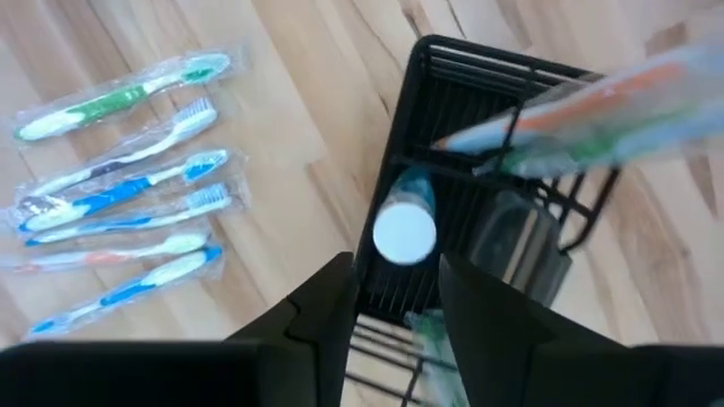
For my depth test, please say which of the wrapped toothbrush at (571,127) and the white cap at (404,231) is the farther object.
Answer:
white cap
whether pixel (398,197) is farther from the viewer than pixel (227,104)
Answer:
no
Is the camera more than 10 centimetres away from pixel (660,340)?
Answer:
yes
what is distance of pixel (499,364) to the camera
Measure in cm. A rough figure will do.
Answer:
7
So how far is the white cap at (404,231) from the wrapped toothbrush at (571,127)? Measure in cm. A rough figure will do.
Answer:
6
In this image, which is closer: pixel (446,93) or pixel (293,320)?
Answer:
pixel (293,320)
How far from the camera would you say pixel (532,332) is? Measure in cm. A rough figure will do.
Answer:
6
